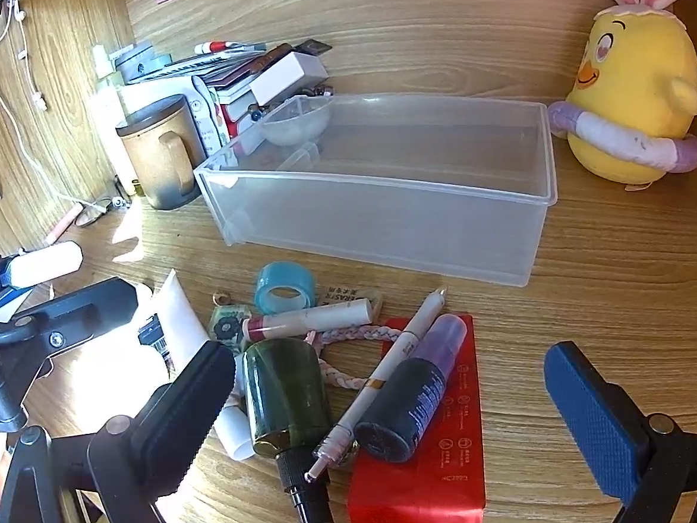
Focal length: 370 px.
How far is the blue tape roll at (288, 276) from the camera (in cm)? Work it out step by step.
True size: about 3.2 cm
Opposite edges: (278, 261), (288, 311)
Apparent size = sqrt((288 - 278)^2 + (311 - 261)^2) = 51 px
Distance from the camera = focal length * true size / apparent size = 370 * 3.2 / 51 = 23.2 cm
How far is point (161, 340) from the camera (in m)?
0.22
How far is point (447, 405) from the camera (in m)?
0.16
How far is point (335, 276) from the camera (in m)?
0.27
